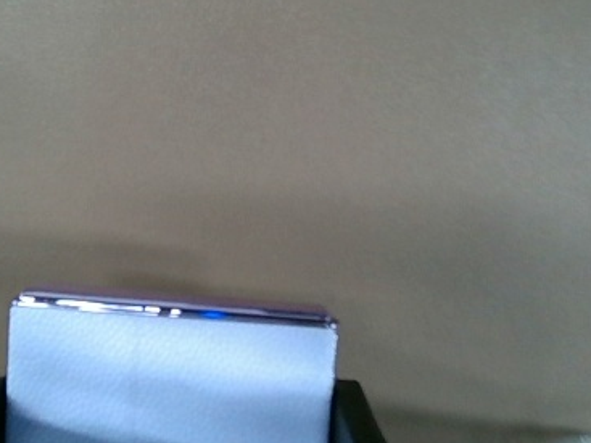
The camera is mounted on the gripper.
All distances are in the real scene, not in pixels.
Q1. Between the point at [543, 232] and the point at [398, 331], what's the distance? Answer in a sentence.
A1. The distance is about 5.9 cm.

Q2. What is the distance between the camera and the point at [398, 331]? Tell me briefly.
A2. About 22.3 cm from the camera.

Q3. From where this photo was taken, how far away is the point at [545, 211]? Tell me briefly.
A3. About 22.2 cm from the camera.

Q4. Let me check the distance from the point at [545, 211] to the point at [189, 406]. Answer in a sentence.
A4. They're about 14.1 cm apart.

Q5. What's the distance from my viewpoint to the point at [189, 406]? Tell me briefly.
A5. About 14.2 cm.

Q6. Length of the straight line joining the point at [580, 168] and the point at [281, 223]? Tell me briefly.
A6. 10.2 cm

Q7. the depth at the point at [364, 247]? Tell me briefly.
A7. About 21.5 cm.

Q8. Estimate depth: the point at [543, 232]. Answer in a sentence.
A8. Its depth is about 22.3 cm.

